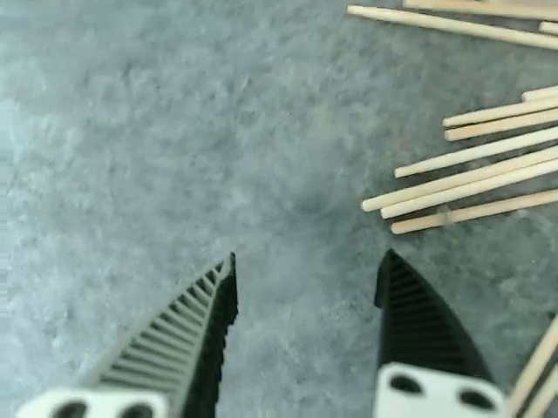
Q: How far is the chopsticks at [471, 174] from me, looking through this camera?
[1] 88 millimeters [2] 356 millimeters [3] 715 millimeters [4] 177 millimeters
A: 4
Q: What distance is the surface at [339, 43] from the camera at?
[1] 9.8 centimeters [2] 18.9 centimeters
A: 2
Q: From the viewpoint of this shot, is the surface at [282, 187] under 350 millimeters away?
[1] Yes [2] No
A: 1
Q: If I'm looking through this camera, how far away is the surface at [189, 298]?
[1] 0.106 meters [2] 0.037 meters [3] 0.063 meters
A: 1
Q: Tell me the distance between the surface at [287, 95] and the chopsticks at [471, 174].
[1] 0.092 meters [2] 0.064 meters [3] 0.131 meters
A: 1
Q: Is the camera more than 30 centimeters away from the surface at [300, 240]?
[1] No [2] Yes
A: 1
